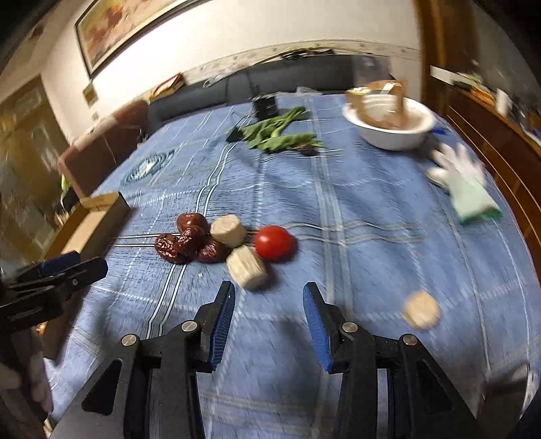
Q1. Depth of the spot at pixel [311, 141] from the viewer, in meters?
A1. 0.305 m.

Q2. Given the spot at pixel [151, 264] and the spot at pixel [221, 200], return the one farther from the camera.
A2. The spot at pixel [221, 200].

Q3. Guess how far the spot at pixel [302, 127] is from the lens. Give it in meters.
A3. 0.361 m.

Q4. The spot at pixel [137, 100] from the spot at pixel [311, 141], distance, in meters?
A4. 2.030 m.

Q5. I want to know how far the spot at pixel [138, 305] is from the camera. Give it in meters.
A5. 0.177 m.

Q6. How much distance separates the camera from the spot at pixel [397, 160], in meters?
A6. 0.235 m.

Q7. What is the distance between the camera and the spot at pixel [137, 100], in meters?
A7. 1.387 m.

